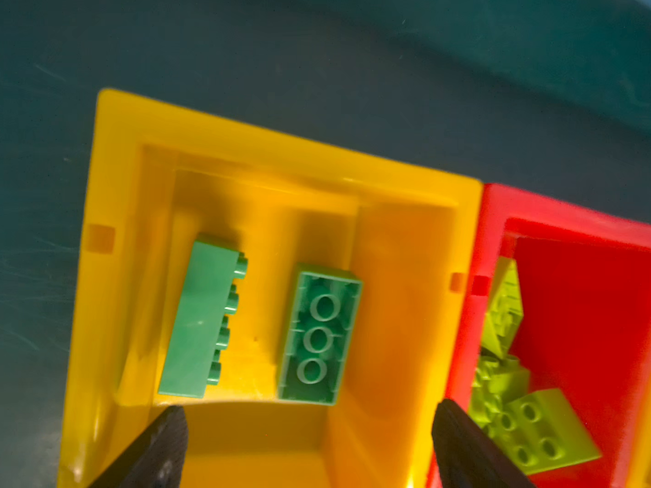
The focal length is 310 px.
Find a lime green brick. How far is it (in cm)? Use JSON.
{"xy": [502, 320], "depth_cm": 16.9}
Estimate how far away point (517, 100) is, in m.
0.20
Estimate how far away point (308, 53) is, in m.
0.16
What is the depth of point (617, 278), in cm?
15.6
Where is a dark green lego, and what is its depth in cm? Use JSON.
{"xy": [218, 263], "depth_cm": 13.1}
